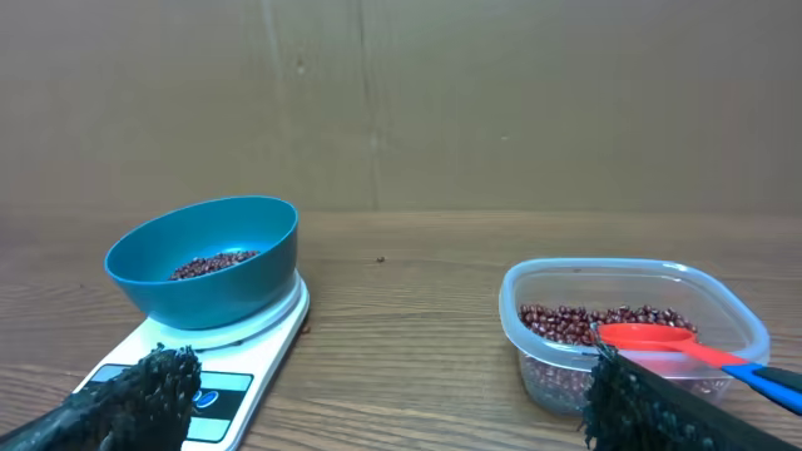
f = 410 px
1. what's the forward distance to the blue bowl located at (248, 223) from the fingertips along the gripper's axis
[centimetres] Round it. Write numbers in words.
Thirty-four centimetres
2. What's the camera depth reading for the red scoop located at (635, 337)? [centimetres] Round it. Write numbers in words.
Twenty-six centimetres
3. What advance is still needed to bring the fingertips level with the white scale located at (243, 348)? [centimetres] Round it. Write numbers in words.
Twenty centimetres
